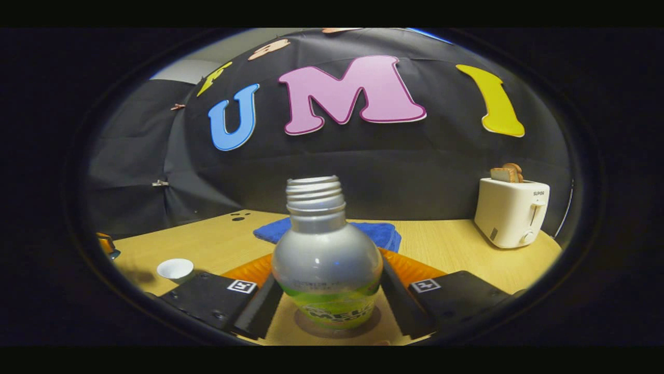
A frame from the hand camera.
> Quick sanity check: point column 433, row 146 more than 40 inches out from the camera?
No
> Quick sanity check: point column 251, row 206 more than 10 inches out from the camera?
Yes
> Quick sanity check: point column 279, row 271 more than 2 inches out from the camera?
Yes
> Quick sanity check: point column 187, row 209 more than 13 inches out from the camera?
Yes
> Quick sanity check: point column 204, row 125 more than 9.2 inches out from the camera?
Yes
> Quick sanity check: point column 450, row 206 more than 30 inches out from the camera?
No
